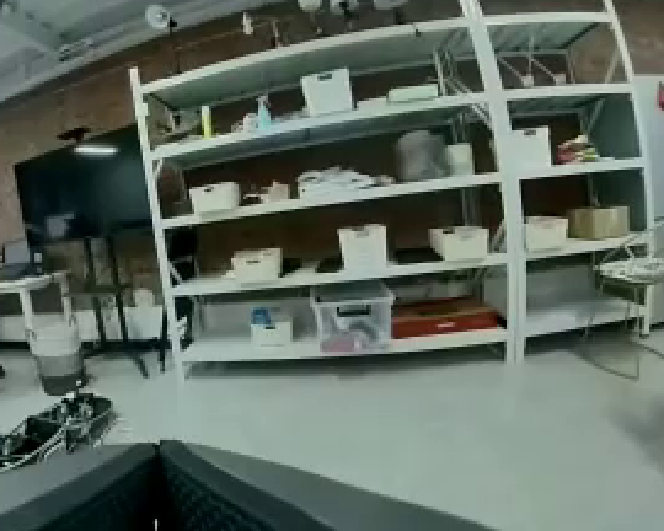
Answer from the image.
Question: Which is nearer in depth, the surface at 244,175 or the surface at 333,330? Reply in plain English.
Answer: Between the surface at 244,175 and the surface at 333,330, the lens is nearest to the surface at 333,330.

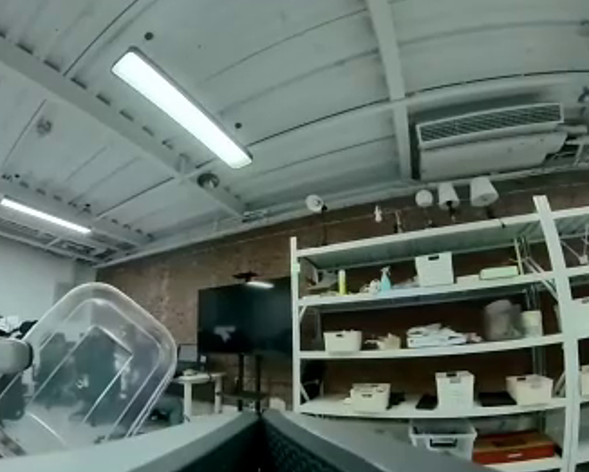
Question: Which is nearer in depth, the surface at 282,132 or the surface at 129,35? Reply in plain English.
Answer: Between the surface at 282,132 and the surface at 129,35, the lens is nearest to the surface at 129,35.

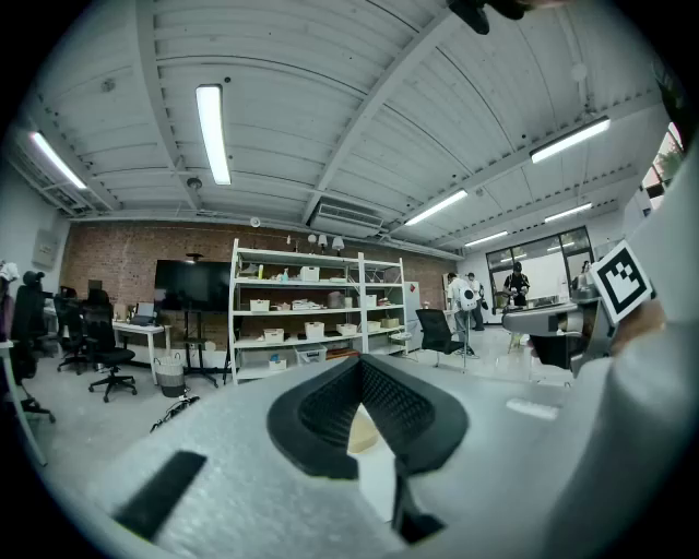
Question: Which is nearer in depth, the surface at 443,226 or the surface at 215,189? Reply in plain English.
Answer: Between the surface at 443,226 and the surface at 215,189, the lens is nearest to the surface at 215,189.

